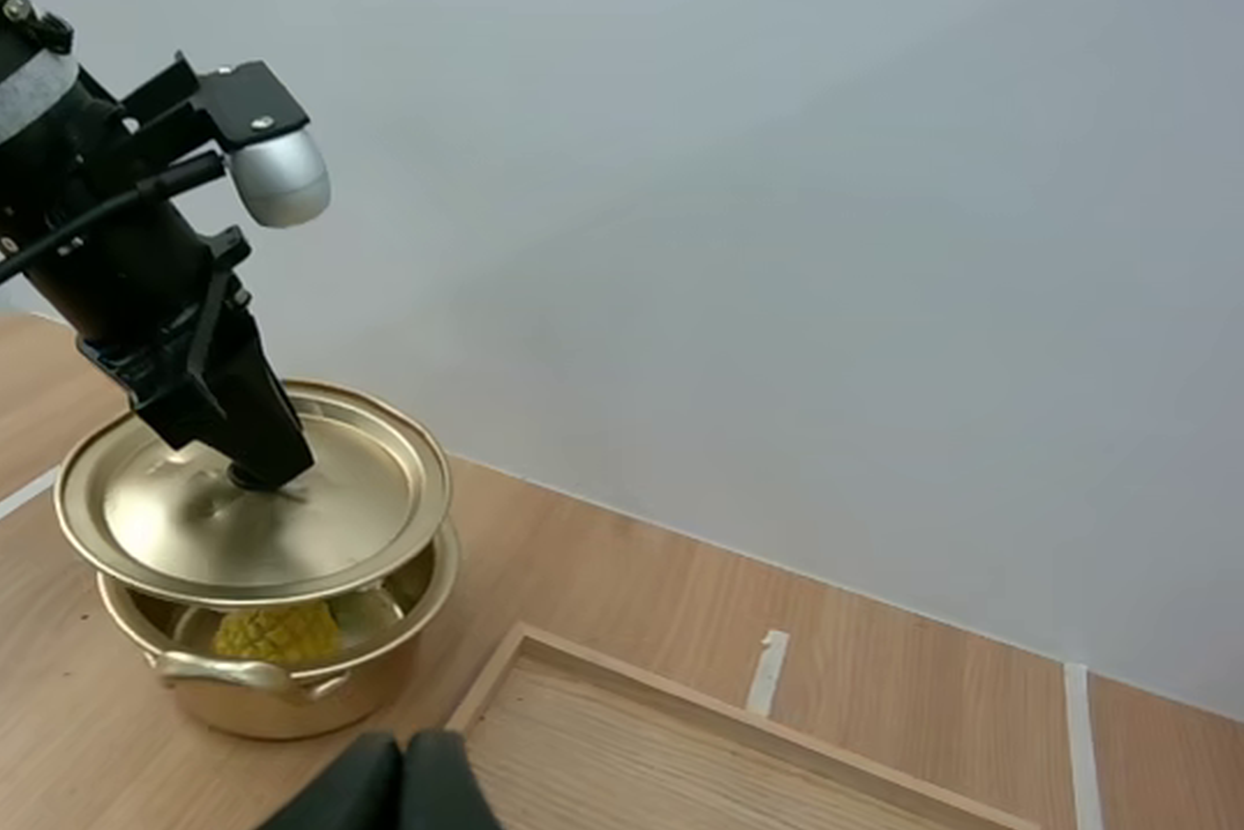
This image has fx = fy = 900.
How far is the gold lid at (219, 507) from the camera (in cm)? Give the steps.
Real span ~ 16.8 cm
Opposite edges: (70, 538), (446, 461)
Apparent span = sqrt((446 - 70)**2 + (538 - 461)**2) = 384 px
Distance = focal length * real span / apparent span = 900 * 16.8 / 384 = 39.4 cm
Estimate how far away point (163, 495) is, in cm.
38.7
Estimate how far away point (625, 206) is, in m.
0.473
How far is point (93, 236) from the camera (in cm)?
28.6
